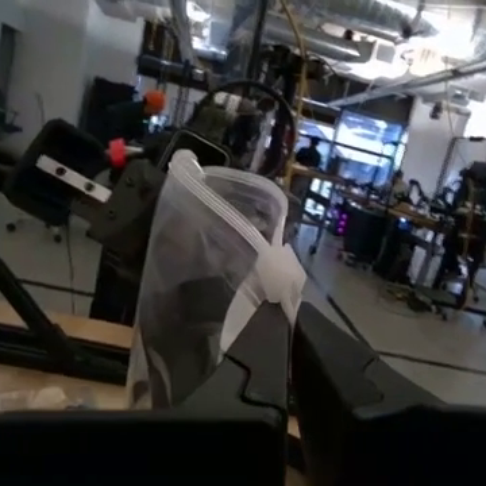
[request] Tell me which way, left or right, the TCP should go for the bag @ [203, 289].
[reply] left
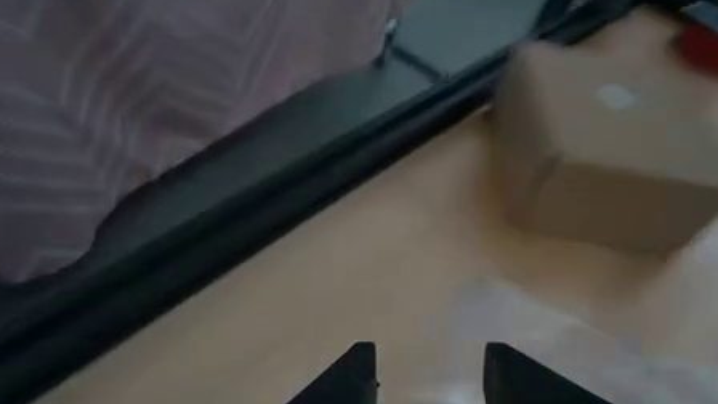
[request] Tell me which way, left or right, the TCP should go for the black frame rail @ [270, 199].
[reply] left
